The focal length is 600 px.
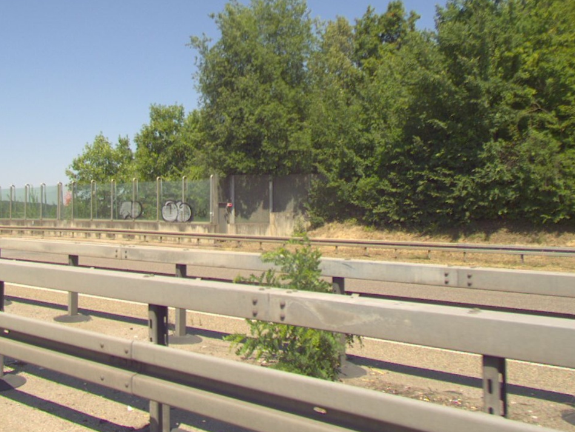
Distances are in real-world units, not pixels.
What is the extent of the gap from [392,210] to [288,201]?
5.92m

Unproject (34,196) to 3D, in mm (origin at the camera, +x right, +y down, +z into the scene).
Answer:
(-17695, -1307, 40372)

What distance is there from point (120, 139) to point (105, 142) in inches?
223

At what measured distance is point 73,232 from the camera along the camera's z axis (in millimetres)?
36267

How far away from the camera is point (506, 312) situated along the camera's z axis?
34.1 ft

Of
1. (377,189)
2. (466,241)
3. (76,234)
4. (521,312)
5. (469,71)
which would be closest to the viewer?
(521,312)

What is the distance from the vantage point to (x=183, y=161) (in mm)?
40027

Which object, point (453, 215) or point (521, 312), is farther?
point (453, 215)

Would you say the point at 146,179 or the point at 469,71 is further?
the point at 146,179

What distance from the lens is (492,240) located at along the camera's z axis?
88.1 feet

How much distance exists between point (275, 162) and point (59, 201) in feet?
55.3

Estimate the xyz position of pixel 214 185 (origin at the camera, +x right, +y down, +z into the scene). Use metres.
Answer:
(-3.90, -1.58, 31.99)

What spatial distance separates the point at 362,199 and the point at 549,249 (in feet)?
28.6

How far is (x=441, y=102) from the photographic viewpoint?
26576 millimetres

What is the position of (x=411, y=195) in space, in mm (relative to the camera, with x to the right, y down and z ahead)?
(5511, -932, 28481)

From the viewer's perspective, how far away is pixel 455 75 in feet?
87.3

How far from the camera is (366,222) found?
30667 millimetres

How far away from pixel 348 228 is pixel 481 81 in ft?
30.6

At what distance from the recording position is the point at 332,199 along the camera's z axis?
32237 millimetres

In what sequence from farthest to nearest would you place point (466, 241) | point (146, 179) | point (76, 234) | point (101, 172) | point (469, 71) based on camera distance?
point (101, 172)
point (146, 179)
point (76, 234)
point (466, 241)
point (469, 71)

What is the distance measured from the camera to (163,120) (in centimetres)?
3833

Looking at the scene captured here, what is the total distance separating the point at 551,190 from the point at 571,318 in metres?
16.2

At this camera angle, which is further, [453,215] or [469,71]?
[453,215]
